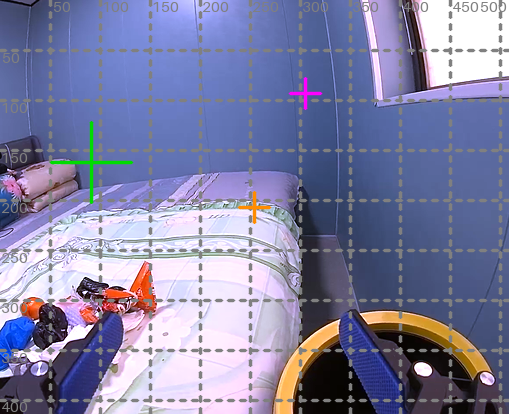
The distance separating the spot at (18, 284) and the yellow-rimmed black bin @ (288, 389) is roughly 720 millimetres.
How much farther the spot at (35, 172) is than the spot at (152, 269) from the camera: 930 millimetres.
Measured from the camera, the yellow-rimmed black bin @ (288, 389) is 226 millimetres away.
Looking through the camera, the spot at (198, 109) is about 1711 millimetres away.
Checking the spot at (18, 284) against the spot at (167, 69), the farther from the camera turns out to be the spot at (167, 69).
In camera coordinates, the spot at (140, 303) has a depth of 372 millimetres.
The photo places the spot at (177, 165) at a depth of 1847 millimetres.
